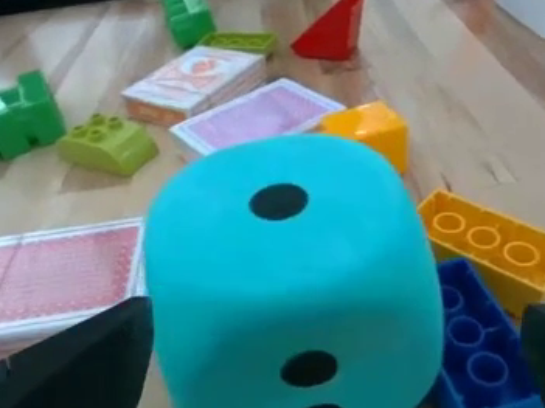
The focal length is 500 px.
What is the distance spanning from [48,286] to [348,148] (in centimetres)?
14.6

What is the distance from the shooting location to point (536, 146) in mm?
288

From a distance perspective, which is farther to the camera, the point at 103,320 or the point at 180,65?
the point at 180,65

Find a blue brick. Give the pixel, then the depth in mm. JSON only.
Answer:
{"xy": [475, 360], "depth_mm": 160}

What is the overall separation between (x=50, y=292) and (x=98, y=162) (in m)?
0.123

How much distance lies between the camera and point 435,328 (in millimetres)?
134

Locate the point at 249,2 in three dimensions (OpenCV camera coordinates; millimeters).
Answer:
(-24, -216, 560)

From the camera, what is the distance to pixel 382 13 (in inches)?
19.15

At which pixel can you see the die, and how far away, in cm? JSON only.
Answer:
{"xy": [291, 303], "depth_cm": 11.9}

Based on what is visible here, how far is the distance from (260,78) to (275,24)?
0.422 feet

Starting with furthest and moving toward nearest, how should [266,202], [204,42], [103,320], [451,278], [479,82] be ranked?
[204,42], [479,82], [451,278], [266,202], [103,320]

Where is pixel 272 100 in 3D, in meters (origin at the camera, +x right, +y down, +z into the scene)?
(0.000, -0.067, 0.333)

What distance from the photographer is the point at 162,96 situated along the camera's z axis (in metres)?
0.359

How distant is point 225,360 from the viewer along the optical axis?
12.6 centimetres

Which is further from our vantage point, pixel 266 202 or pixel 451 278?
pixel 451 278

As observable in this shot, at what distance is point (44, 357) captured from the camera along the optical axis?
7.6 cm

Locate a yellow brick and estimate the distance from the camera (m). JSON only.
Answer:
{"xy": [496, 245], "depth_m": 0.199}

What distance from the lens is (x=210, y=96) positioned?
0.356 metres

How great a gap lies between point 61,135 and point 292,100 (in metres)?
0.167

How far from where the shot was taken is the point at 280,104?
0.327 meters
